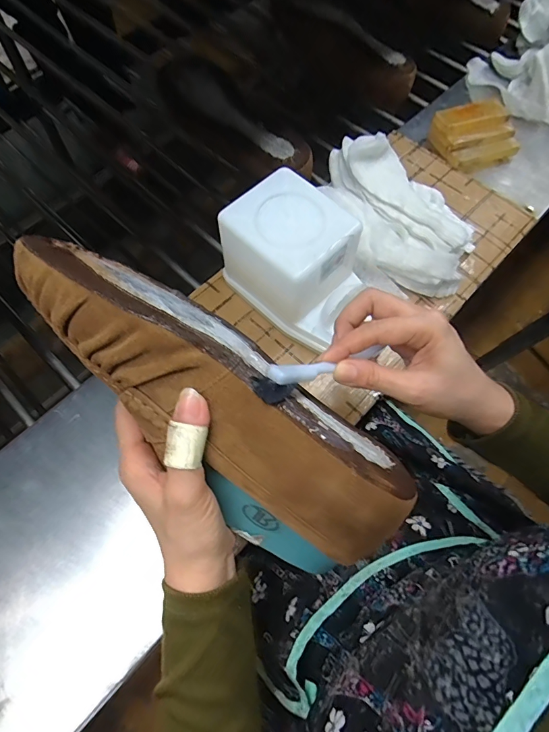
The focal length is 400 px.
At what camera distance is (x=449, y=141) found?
54.1 centimetres

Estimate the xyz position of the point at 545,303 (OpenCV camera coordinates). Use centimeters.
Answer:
(98.6, -22.7, 143.5)

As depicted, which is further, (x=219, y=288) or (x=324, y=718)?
(x=219, y=288)

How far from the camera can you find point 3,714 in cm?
31.4

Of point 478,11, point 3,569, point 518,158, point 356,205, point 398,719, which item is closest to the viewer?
point 398,719

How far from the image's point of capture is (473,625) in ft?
0.606

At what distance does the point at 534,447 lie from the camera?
28.4 cm

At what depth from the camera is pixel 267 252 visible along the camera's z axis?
0.356 meters

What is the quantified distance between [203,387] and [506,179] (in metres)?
0.556

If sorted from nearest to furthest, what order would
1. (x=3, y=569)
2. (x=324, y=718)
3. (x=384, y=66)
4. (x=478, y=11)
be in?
(x=324, y=718) < (x=3, y=569) < (x=384, y=66) < (x=478, y=11)

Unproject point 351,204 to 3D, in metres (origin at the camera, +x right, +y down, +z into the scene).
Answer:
(0.090, -0.187, 0.458)

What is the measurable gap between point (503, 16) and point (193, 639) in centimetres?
102.8

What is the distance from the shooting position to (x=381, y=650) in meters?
0.204

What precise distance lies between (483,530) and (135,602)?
323mm

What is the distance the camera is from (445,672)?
168mm

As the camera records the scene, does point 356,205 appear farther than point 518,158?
No

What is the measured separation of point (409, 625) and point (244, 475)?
11.7 centimetres

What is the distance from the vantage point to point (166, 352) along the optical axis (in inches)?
8.50

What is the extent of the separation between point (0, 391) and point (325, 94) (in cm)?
68.7

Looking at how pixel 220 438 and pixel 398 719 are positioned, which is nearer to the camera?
pixel 398 719

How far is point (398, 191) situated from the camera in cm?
47.4

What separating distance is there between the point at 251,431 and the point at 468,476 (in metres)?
0.313

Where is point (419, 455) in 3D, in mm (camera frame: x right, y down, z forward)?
(163, 101, 446)
